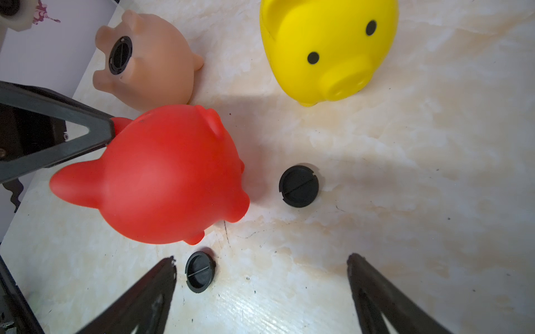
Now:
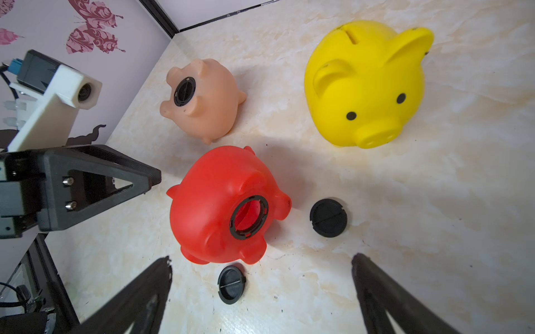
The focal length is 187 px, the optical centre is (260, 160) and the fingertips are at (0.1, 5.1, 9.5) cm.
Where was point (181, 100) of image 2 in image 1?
[117, 67]
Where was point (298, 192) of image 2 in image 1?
[266, 162]
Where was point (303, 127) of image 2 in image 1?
[268, 89]
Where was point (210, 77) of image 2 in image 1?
[149, 33]
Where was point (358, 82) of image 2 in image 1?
[318, 10]
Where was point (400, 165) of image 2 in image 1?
[373, 118]
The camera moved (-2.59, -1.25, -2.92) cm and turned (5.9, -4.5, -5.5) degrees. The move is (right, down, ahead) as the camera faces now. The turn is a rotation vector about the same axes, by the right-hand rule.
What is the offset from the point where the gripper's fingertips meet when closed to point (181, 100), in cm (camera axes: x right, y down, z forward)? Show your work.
Match in image 1: (117, 67)
Lens distortion: small
Corrected for the turn = (117, 67) rotated by (-5.9, 4.5, 5.5) degrees = (152, 83)
Disparity in x = 152 − 181 = -29 px
Pixels from centre = 152 − 260 = -108 px
Depth = (focal length × move right − pixels from centre × move ahead) / disparity = (187 × (-2.59) − (-108) × (-2.92)) / (-29) = (-484.33 − 315.36) / (-29) = -799.69 / (-29) = 27.6 cm
Right of the camera ≈ -11.6 cm
Down from the camera ≈ -8.2 cm
Offset = (right, down, depth) − fingertips = (-11.6, -8.2, 27.6) − (0.1, 5.1, 9.5) = (-11.7, -13.3, 18.1) cm
Between the fingers? no
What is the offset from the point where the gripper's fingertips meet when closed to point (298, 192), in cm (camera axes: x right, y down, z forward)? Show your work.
Match in image 1: (266, 162)
Lens distortion: small
Corrected for the turn = (266, 162) rotated by (-5.9, 4.5, 5.5) degrees = (280, 183)
Disparity in x = 280 − 298 = -18 px
Pixels from centre = 280 − 260 = 20 px
Depth = (focal length × move right − pixels from centre × move ahead) / disparity = (187 × (-2.59) − 20 × (-2.92)) / (-18) = (-484.33 − (-58.4)) / (-18) = -425.93 / (-18) = 23.7 cm
Right of the camera ≈ 4.8 cm
Down from the camera ≈ 3.8 cm
Offset = (right, down, depth) − fingertips = (4.8, 3.8, 23.7) − (0.1, 5.1, 9.5) = (4.7, -1.3, 14.2) cm
Between the fingers? no
